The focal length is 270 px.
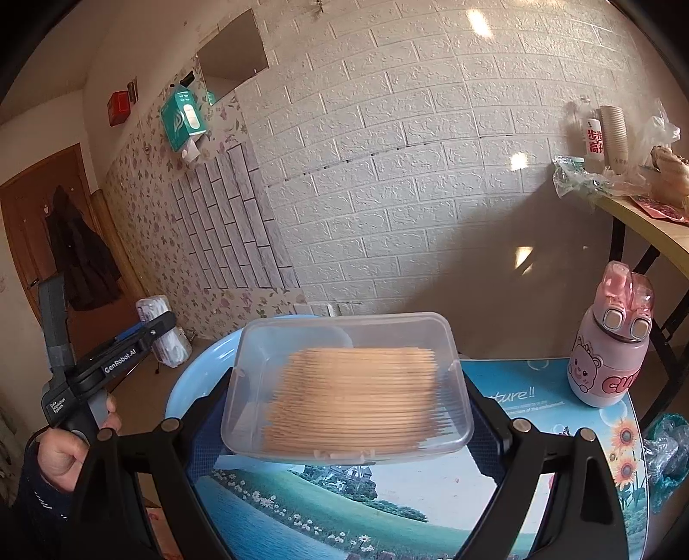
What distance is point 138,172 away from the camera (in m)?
1.021

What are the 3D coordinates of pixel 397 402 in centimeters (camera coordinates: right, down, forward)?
(2.0, 4.0, 9.2)

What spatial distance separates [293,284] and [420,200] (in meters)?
0.585

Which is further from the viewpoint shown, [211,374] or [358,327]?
[211,374]

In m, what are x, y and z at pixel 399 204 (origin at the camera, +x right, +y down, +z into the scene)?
(0.151, -0.257, 0.700)

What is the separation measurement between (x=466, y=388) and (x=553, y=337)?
0.920 m

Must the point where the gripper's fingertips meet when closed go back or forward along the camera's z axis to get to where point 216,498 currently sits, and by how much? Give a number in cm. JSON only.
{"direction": "forward", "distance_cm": 9.4}

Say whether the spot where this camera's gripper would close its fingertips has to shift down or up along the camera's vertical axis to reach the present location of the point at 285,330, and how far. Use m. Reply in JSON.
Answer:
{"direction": "up", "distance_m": 0.021}

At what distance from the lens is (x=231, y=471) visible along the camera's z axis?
0.862ft

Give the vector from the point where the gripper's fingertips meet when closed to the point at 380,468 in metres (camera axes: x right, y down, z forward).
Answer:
(0.037, 0.149, 0.109)

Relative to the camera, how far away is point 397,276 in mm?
827

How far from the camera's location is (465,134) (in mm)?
524

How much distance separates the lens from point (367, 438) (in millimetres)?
83

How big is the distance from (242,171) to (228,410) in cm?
94.0

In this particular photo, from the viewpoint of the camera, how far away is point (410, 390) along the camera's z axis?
9.5 cm

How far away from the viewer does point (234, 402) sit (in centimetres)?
8.8

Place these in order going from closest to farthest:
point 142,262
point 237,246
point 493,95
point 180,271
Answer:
1. point 493,95
2. point 237,246
3. point 180,271
4. point 142,262

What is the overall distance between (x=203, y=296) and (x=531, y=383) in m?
1.502

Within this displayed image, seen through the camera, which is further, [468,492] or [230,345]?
[230,345]

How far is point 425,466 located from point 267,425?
22.0 centimetres

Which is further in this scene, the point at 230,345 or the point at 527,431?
the point at 230,345

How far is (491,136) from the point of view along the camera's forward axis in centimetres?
49.7

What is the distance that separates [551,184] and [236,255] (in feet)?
3.827

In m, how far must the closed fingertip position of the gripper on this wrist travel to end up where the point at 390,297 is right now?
0.763

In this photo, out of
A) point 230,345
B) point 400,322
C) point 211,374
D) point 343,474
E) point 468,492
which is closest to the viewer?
point 400,322

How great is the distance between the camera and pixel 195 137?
2.372 feet

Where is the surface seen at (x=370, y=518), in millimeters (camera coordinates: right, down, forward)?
(24, 215, 187)
